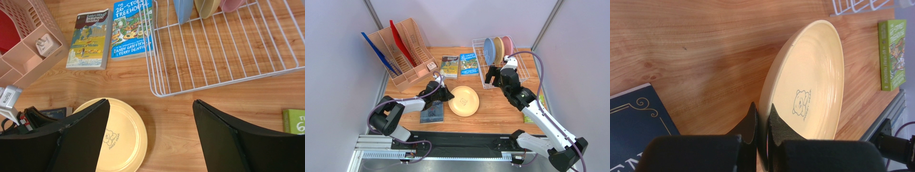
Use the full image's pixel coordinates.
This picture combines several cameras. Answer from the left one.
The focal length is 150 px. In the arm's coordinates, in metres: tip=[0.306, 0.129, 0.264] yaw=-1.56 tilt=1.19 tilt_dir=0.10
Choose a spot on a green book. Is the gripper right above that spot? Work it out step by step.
Green book: at (294, 121)
Where the gripper would land: (173, 121)
Offset right in the picture ≈ 0.243 m
Offset up in the picture ≈ -0.007 m
Picture right, in the arm's axes = (cos(yaw), sin(yaw)) = (cos(-1.56), sin(-1.56)) = (0.011, -1.000)
Picture up, in the arm's axes = (-sin(yaw), cos(yaw)) = (1.000, 0.011)
Move = offset right × picture right + offset up × picture up = 0.243 × (0.011, -1.000) + (-0.007) × (1.000, 0.011) = (-0.004, -0.243) m
Target = tip + move = (0.306, 0.129) + (-0.004, -0.243) = (0.302, -0.114) m
Distance to move = √((-0.004)² + (-0.243)²) = 0.243 m
Lined up (within 0.02 m)? 0.243 ≥ 0.02, so no
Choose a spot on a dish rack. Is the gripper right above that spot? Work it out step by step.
Dish rack: at (222, 46)
Where the gripper would land: (173, 121)
Offset right in the picture ≈ 0.137 m
Offset up in the picture ≈ 0.189 m
Picture right, in the arm's axes = (cos(yaw), sin(yaw)) = (cos(-1.56), sin(-1.56)) = (0.011, -1.000)
Picture up, in the arm's axes = (-sin(yaw), cos(yaw)) = (1.000, 0.011)
Move = offset right × picture right + offset up × picture up = 0.137 × (0.011, -1.000) + 0.189 × (1.000, 0.011) = (0.191, -0.135) m
Target = tip + move = (0.306, 0.129) + (0.191, -0.135) = (0.497, -0.006) m
Distance to move = √(0.191² + (-0.135)²) = 0.234 m
Lined up (within 0.02 m)? 0.234 ≥ 0.02, so no
